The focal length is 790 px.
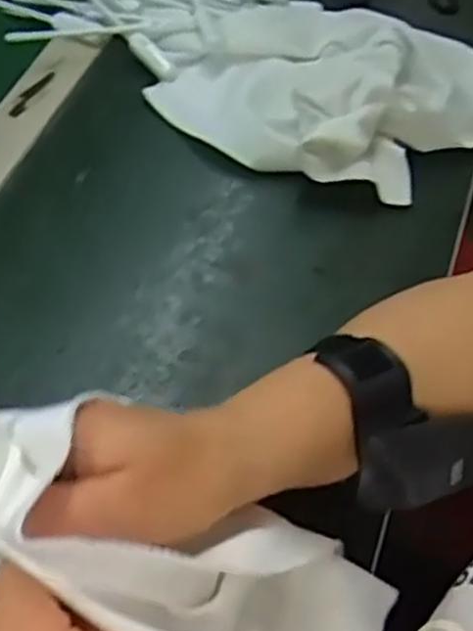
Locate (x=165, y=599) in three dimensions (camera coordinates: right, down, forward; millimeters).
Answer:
(-28, 114, 312)

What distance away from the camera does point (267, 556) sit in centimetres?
32.5

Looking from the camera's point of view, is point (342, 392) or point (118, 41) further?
point (118, 41)

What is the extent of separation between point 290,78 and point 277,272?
16.5 cm

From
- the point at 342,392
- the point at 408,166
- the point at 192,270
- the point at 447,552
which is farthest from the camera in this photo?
the point at 408,166

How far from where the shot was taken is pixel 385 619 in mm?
385

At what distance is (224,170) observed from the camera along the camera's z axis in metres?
0.548

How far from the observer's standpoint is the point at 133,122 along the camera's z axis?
1.852ft

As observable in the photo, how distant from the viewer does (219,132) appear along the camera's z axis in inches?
21.55

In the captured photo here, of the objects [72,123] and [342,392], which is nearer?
[342,392]

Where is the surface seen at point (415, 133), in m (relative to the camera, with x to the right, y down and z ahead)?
(0.125, -0.127, 0.557)

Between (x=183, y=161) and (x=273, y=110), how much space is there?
0.247 ft

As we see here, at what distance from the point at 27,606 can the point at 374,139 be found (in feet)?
1.283

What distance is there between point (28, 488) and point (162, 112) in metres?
0.341

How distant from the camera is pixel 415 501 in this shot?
1.102 ft

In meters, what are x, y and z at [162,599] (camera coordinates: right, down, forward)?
(-0.030, 0.113, 0.312)

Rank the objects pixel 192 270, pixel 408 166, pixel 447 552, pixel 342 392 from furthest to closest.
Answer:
pixel 408 166 > pixel 192 270 > pixel 447 552 > pixel 342 392

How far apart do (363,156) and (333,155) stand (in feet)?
0.072

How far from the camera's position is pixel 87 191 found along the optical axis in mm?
522

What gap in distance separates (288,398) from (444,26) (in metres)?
0.431

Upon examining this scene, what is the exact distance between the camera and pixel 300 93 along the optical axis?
1.833 feet

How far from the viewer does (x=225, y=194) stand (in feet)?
1.767
